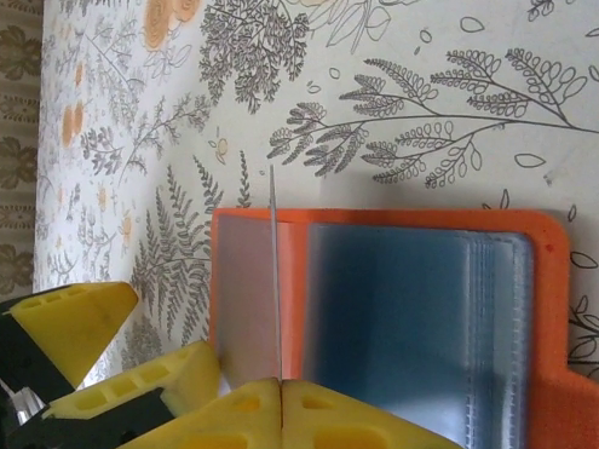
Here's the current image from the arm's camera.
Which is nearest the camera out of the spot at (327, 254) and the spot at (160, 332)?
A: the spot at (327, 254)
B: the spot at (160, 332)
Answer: A
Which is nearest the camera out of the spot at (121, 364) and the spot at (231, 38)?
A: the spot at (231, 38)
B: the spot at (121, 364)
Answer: A
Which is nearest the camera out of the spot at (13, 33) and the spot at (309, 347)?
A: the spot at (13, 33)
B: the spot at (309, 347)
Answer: B
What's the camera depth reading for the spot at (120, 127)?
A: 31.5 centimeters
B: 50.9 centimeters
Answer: A
